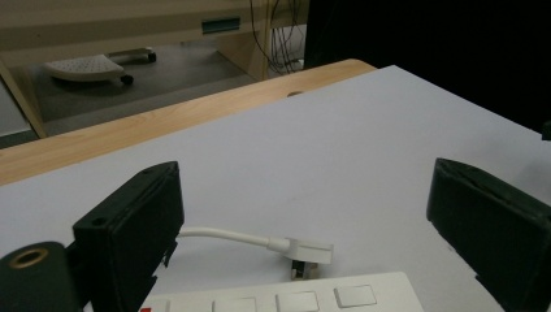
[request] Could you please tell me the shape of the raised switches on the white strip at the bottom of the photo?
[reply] Roughly rectangular
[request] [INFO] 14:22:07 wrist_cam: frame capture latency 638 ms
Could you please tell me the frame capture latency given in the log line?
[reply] 638 ms
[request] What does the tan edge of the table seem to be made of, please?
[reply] It seems to be made of wood or a wood-look laminate.
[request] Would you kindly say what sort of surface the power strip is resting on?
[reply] A table with a pale covering
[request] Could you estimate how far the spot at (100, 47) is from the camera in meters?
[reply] 1.179 meters.
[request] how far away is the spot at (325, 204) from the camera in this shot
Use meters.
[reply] 0.301 meters.
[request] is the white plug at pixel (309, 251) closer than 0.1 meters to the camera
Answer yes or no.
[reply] No.
